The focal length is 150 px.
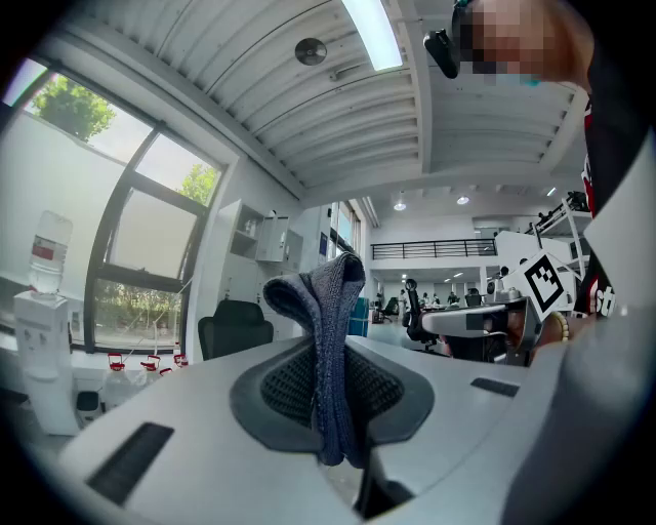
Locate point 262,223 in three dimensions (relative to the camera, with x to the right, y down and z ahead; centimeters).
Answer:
(-59.3, -35.5, 138.2)

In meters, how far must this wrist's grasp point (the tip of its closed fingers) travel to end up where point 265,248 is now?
1.321

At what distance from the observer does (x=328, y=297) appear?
9.5cm

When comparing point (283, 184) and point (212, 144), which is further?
point (283, 184)

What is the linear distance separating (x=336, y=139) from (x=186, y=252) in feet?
7.131

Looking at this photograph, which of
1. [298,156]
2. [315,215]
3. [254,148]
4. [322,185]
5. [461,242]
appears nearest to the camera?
[254,148]

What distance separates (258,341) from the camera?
103.3 centimetres

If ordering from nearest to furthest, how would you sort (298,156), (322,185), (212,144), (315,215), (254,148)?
1. (212,144)
2. (254,148)
3. (298,156)
4. (322,185)
5. (315,215)

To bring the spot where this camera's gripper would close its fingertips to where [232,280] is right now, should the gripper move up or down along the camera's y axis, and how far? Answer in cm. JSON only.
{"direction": "down", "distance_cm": 9.5}

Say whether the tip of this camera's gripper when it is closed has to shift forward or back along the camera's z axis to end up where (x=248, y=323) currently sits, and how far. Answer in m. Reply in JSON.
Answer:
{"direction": "forward", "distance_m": 0.918}

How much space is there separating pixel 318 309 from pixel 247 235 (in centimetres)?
137.6

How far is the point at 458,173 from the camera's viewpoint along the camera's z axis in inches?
57.22

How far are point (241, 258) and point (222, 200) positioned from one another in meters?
0.785

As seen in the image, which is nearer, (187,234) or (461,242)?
(187,234)

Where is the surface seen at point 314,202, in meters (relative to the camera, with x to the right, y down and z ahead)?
(-0.207, -0.994, 2.555)

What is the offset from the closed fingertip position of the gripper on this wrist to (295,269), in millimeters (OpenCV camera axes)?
(-363, 42, 1676)

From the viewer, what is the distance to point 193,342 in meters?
1.058

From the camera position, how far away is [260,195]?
6.165ft

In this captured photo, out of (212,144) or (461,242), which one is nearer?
(212,144)

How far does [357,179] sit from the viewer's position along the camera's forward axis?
2108 millimetres

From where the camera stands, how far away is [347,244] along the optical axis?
18.389ft

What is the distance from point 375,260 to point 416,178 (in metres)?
6.290

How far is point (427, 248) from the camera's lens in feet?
22.126

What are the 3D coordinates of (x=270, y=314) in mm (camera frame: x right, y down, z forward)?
(-538, 511, 1404)

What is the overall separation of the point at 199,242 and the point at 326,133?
1.902 m

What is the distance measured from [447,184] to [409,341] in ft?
9.829

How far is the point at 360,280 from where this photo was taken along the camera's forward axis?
0.352 feet
